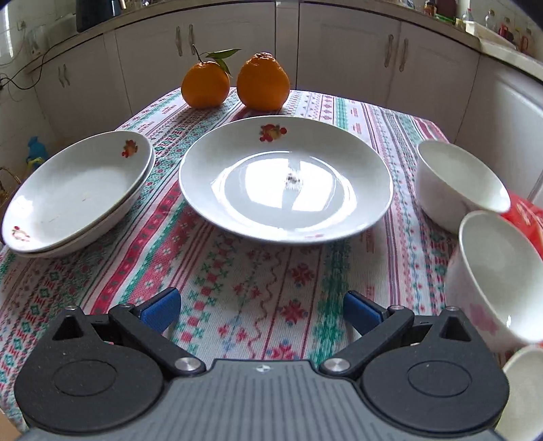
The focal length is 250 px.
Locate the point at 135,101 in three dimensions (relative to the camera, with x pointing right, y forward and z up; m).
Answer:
(-0.635, 1.021, 0.651)

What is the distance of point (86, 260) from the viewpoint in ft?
0.559

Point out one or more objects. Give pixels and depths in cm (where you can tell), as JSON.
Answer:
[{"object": "stacked plates", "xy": [78, 193], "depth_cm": 22.2}, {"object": "single matching plate", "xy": [285, 179], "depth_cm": 23.4}, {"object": "patterned tablecloth", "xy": [255, 271], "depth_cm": 16.8}, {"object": "red packet", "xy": [526, 217]}]

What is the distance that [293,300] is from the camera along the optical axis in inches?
6.05

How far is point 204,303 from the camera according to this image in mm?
151

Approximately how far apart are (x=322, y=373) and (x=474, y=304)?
4.42 inches

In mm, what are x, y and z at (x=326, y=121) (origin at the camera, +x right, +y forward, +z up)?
(93, 339, 163)

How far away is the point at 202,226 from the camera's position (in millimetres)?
195

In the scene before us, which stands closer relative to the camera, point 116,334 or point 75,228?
point 116,334

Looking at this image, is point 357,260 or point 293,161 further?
point 293,161

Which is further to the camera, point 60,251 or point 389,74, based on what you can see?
point 389,74

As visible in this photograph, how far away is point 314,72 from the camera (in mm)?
817

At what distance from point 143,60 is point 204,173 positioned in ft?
3.537

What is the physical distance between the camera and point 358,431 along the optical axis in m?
0.035

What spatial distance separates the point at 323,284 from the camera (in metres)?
0.161

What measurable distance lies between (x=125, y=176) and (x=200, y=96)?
0.188 meters

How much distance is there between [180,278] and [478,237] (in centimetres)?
22.1

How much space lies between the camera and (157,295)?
0.375 feet
